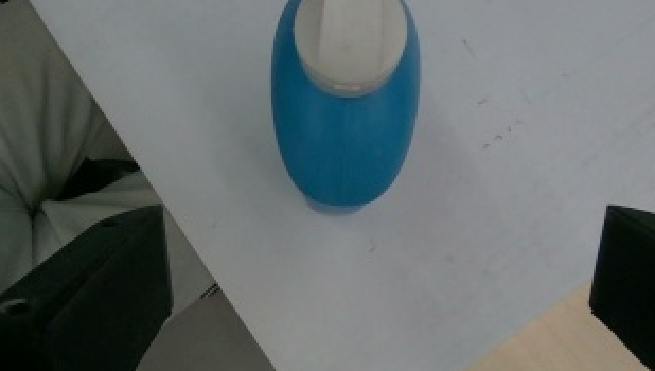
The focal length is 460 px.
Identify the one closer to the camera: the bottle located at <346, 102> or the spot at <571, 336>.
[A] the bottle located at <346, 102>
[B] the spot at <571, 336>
A
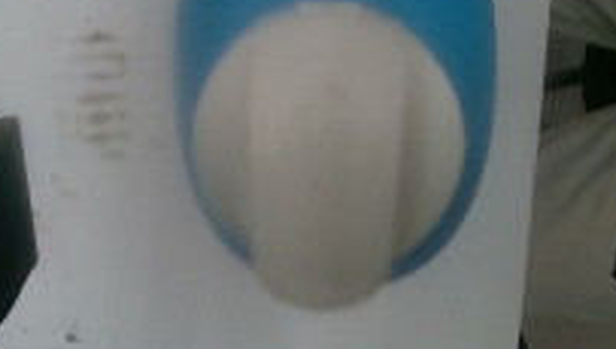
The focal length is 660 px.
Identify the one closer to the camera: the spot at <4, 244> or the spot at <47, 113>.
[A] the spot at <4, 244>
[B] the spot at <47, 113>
A
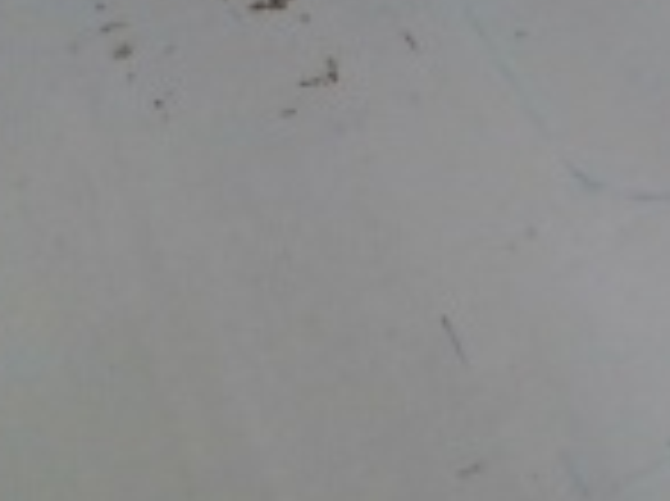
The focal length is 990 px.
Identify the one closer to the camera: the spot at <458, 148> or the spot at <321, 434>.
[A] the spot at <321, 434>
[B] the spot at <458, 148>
A
